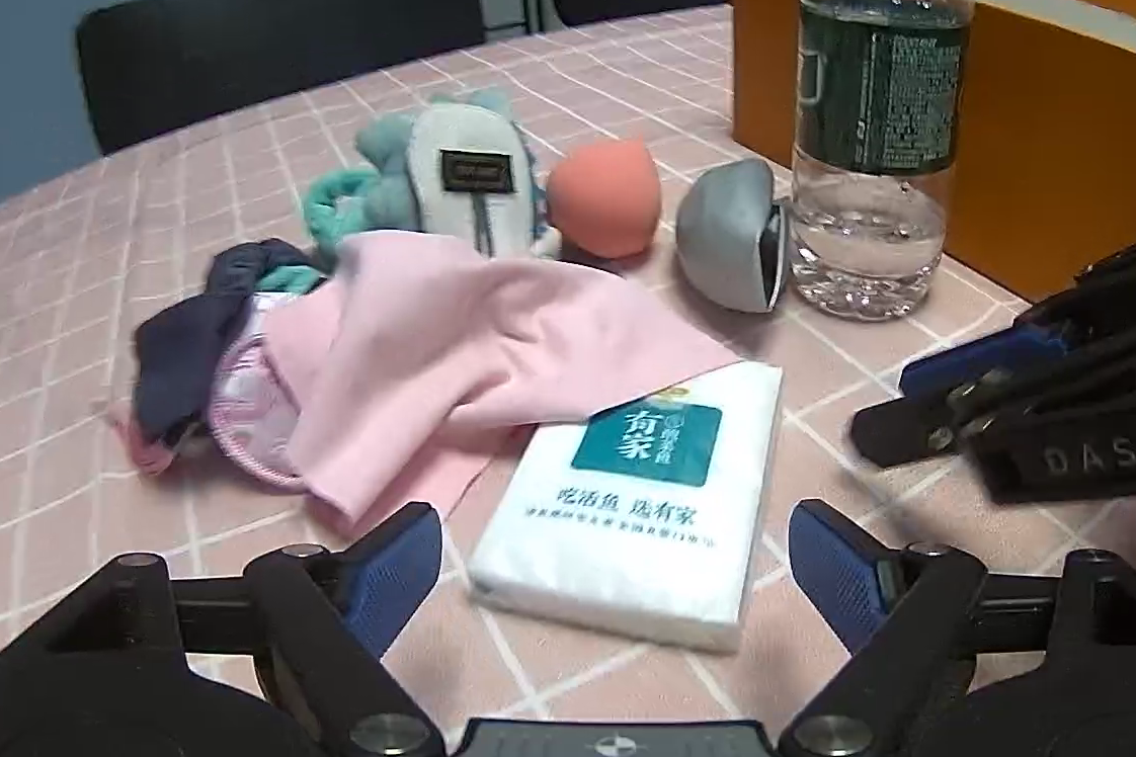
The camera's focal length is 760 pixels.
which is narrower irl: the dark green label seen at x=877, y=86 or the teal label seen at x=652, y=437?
teal label
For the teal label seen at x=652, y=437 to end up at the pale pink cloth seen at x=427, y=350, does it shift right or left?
left
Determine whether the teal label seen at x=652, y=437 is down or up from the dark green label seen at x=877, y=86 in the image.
down
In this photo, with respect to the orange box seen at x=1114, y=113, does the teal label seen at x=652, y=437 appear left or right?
left
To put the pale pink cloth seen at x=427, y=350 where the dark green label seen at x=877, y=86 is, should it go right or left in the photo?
right
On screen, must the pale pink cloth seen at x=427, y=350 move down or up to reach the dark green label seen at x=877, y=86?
up
